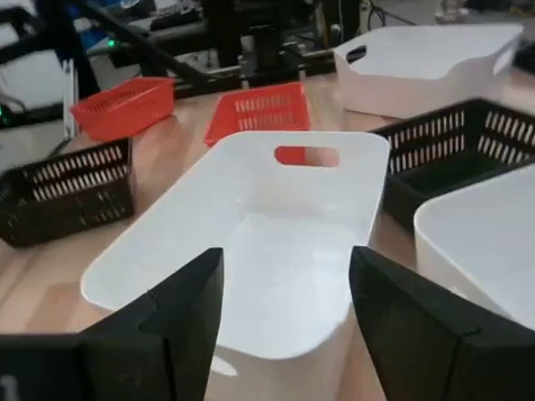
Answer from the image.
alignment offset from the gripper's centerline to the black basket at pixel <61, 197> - 19.9 cm left, 6.8 cm down.
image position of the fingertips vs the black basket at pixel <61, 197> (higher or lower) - Lower.
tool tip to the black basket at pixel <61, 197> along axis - 24.3 cm.
